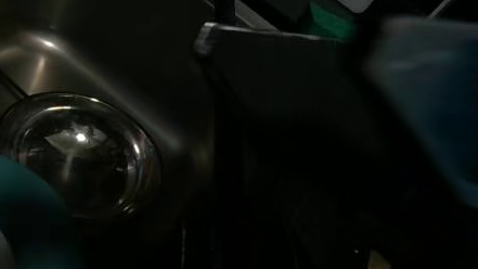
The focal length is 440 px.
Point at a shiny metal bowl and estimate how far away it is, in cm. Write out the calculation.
Location: (74, 139)
Endpoints: (23, 99), (145, 203)
Span in the image = sqrt((145 - 23)^2 + (203 - 99)^2) = 160 px
Actual span: about 16.3 cm
Depth = focal length * actual span / span in the image = 440 * 16.3 / 160 = 44.8 cm
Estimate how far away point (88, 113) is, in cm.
47.3
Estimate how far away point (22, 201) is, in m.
0.353
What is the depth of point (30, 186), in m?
0.361
